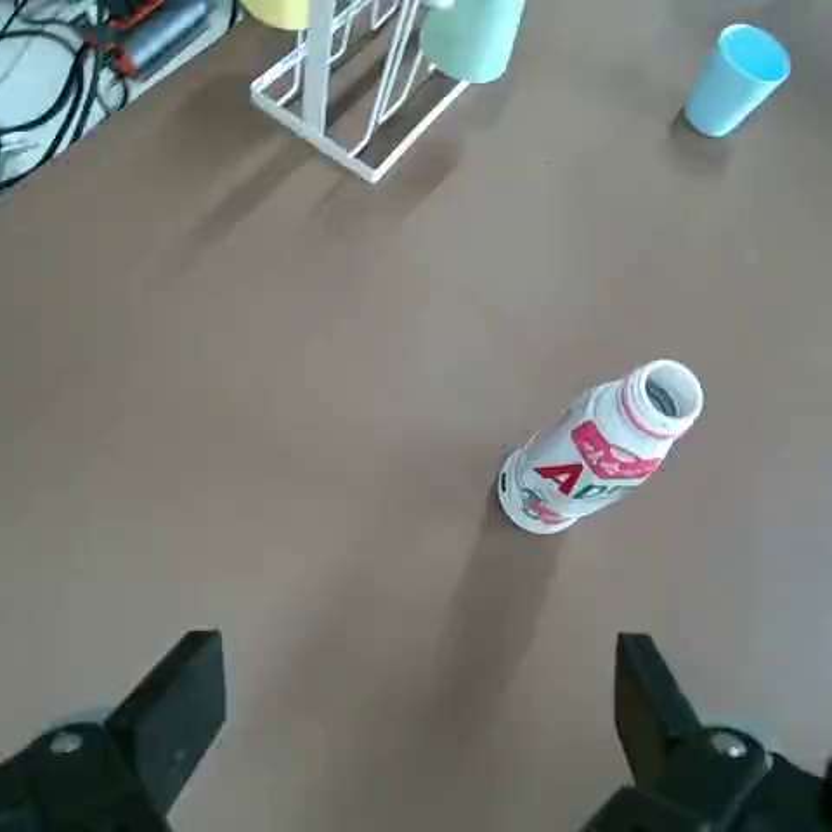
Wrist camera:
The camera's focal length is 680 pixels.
Picture-wise, does getting the bottle to the cup require moving it down or up? Up
Depth from the camera, the bottle as reference: is the cup farther or closer? Farther
Find the bottle in the image. Is the cup to the right or left of it? Right
Quick check: is the cup less than 20 cm wide? Write 1 for yes and 0 for no. 1
